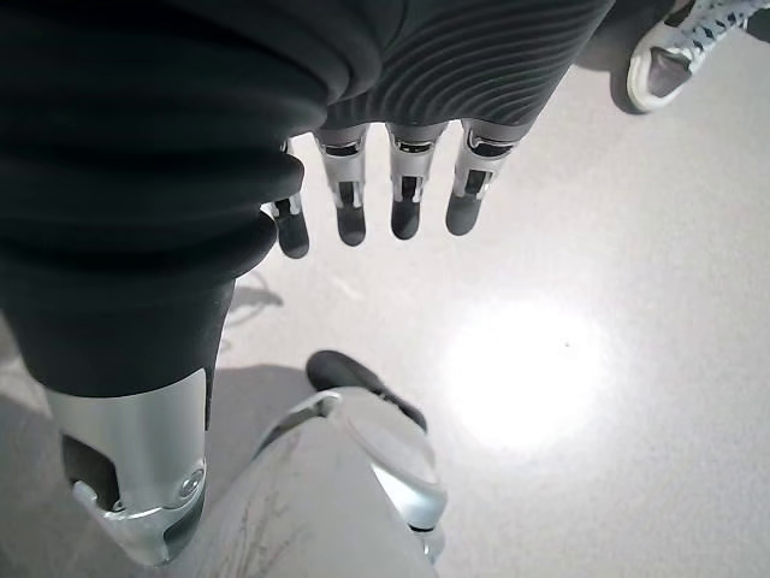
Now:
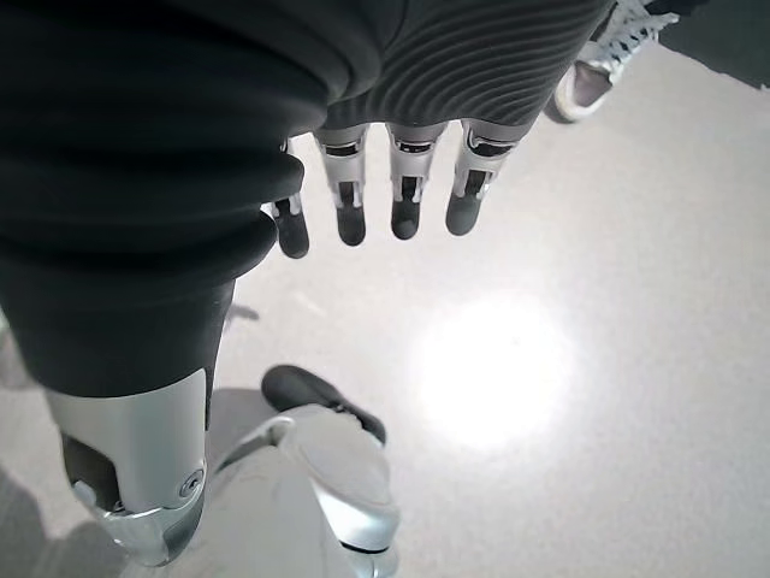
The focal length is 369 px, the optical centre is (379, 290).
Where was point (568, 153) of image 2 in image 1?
[637, 147]
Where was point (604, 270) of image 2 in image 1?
[670, 273]
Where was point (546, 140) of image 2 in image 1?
[614, 132]
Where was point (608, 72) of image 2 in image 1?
[688, 60]
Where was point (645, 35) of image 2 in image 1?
[733, 21]
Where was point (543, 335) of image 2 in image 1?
[597, 339]
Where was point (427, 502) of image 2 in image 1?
[464, 500]
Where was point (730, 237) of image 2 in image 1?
out of view
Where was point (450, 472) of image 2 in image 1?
[489, 472]
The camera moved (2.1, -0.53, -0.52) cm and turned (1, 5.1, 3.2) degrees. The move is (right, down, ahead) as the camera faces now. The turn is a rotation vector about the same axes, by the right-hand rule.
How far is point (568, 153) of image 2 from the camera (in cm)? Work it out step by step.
In image 1: (637, 147)
Lens distortion: small
With the camera's turn undone = (637, 147) rotated by (-1, -5.1, -3.2) degrees = (582, 149)
Parallax in x = 582 − 568 = 14 px
Pixels from centre = 582 − 379 = 203 px
Depth = (focal length × move right − pixels from centre × move ahead) / parallax = (369 × 2.1 − 203 × (-0.52)) / 14 = (774.9 − (-105.56)) / 14 = 880.46 / 14 = 62.9 cm
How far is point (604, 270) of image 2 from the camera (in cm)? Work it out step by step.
In image 1: (670, 273)
Lens distortion: small
With the camera's turn undone = (670, 273) rotated by (-1, -5.1, -3.2) degrees = (619, 266)
Parallax in x = 619 − 604 = 15 px
Pixels from centre = 619 − 379 = 240 px
Depth = (focal length × move right − pixels from centre × move ahead) / parallax = (369 × 2.1 − 240 × (-0.52)) / 15 = (774.9 − (-124.8)) / 15 = 899.7 / 15 = 60.0 cm
